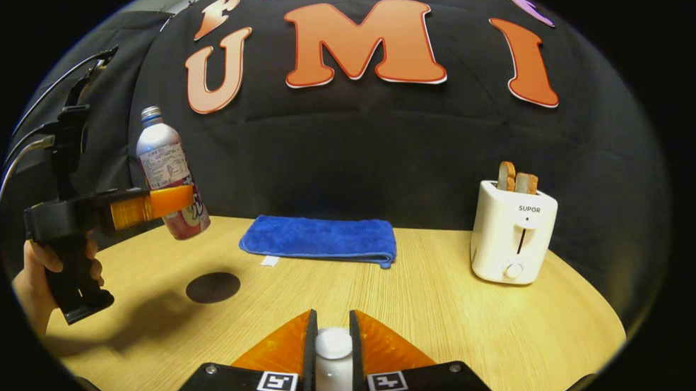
Input: The white toaster at pixel (514, 239) is how far from the folded blue cloth at pixel (318, 239)?
Output: It's about 36.3 centimetres.
Input: how far away is the white toaster at pixel (514, 239) from the camera in this shot
Output: Its depth is about 24.8 centimetres.
Input: Of the coaster at pixel (213, 286) and the folded blue cloth at pixel (318, 239), which sits deeper in the scene?
Output: The folded blue cloth is deeper.
Input: Distance of point (288, 94) from the lens?
Output: Approximately 48.4 centimetres.
